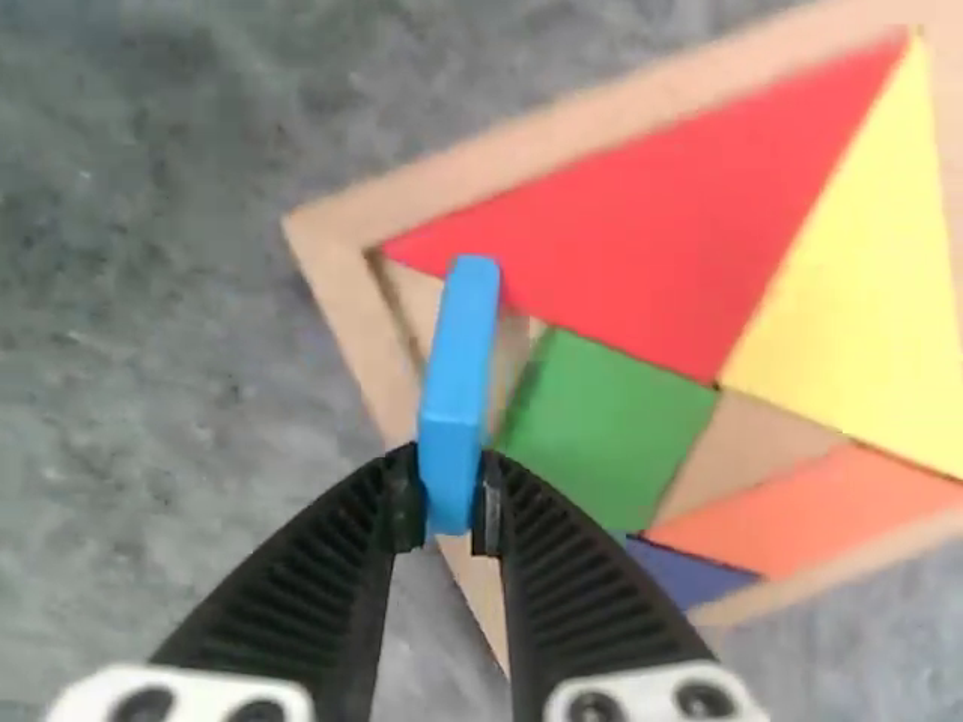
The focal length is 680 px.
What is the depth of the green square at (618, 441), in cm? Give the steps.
Physical size ≈ 3.7 cm
Edge pixels: (515, 396), (678, 467)
Apparent size = √((678 − 515)² + (467 − 396)²) = 178 px
Distance from the camera = focal length × physical size ÷ apparent size = 680 × 3.7 ÷ 178 = 14.1 cm
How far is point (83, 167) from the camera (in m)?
0.114
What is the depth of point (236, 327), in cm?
12.6
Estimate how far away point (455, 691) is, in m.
0.163
